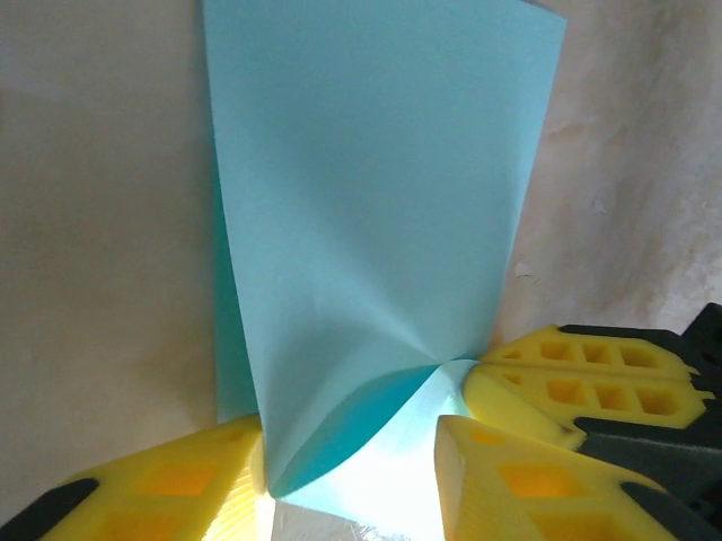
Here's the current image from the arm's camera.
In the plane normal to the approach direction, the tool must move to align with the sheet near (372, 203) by 0.1 in right and 1.7 in up.
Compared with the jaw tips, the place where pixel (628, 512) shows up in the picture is lower.
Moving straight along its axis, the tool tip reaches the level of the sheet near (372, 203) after 1.1 in.
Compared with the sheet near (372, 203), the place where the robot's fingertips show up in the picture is lower.
